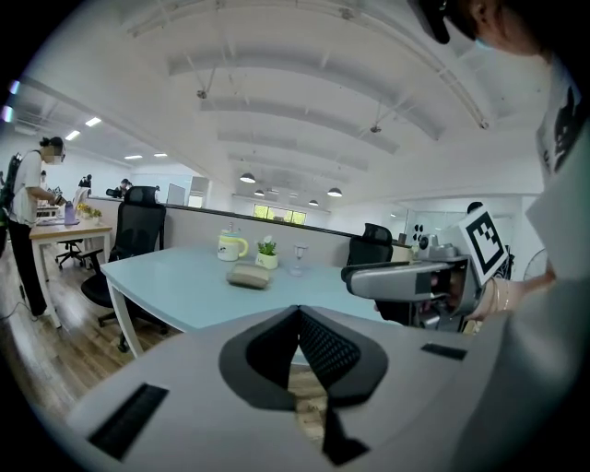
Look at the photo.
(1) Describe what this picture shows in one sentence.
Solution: A wide-angle view from a gripper shows a pale blue table holding a cup, a small potted plant, a stemmed glass and a beige pouch-like object, with another gripper bearing a black-and-white marker on the right and people in the background.
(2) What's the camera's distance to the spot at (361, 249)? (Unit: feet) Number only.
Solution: 3.8
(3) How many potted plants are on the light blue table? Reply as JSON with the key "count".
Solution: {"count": 1}
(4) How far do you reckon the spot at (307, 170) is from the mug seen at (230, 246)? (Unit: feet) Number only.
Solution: 17.2
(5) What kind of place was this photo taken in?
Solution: It was taken in a bright, open indoor workspace with white ceilings and a wood-look floor.
